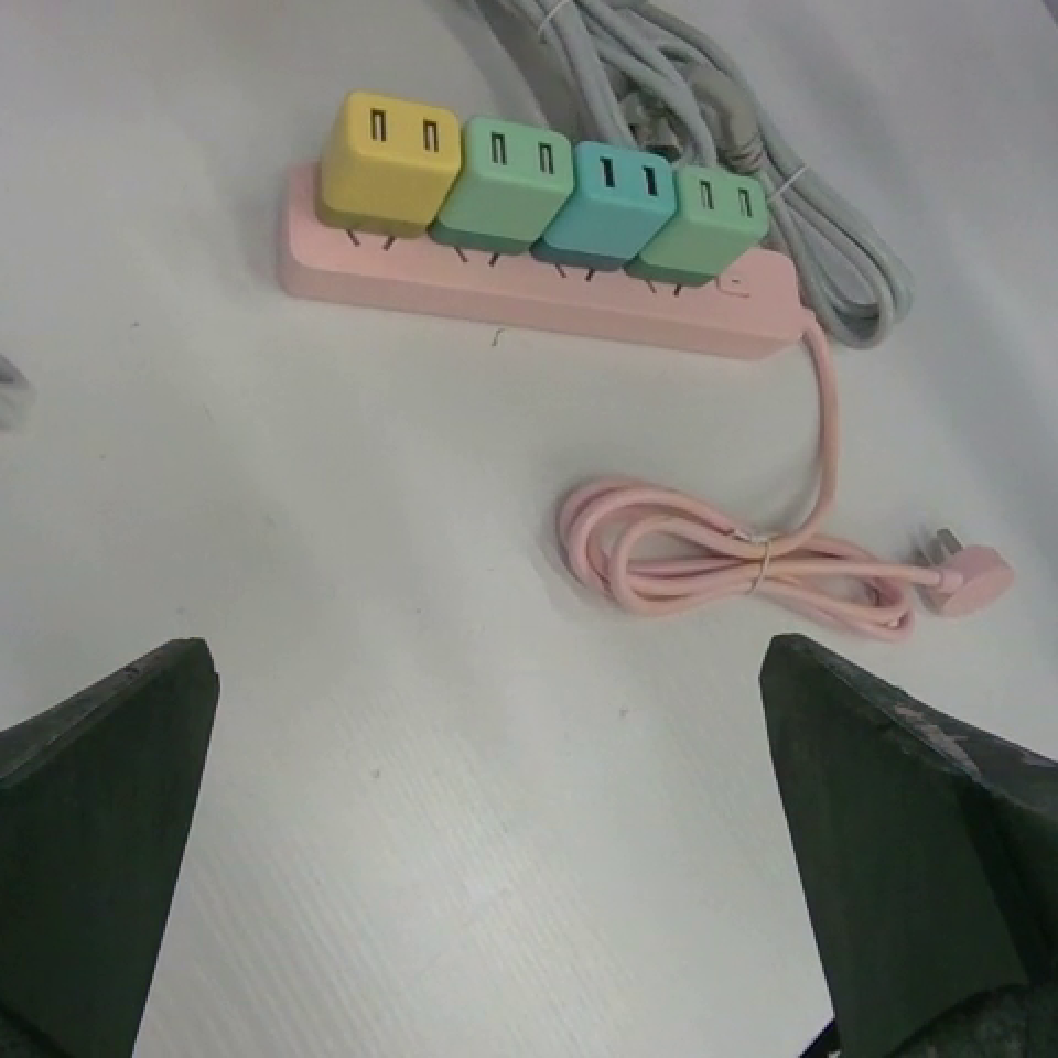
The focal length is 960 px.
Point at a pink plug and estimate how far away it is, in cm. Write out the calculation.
Pixel: (975, 567)
Endpoints: (950, 615), (979, 546)
Span in the image = √((979 - 950)² + (615 - 546)²) = 75 px
Physical span ≈ 3.5 cm
Distance = focal length · physical span / span in the image = 960 · 3.5 / 75 = 44.8 cm
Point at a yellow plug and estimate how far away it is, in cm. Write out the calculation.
Pixel: (391, 155)
Endpoints: (375, 233), (404, 99)
Span in the image = √((404 - 375)² + (233 - 99)²) = 137 px
Physical span ≈ 4.6 cm
Distance = focal length · physical span / span in the image = 960 · 4.6 / 137 = 32.2 cm
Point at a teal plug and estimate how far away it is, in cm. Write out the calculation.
Pixel: (514, 186)
Endpoints: (486, 251), (529, 125)
Span in the image = √((529 - 486)² + (251 - 125)²) = 133 px
Physical span ≈ 4.7 cm
Distance = focal length · physical span / span in the image = 960 · 4.7 / 133 = 33.9 cm
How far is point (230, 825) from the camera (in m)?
0.305
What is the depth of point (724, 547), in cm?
38.4
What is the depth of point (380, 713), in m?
0.333
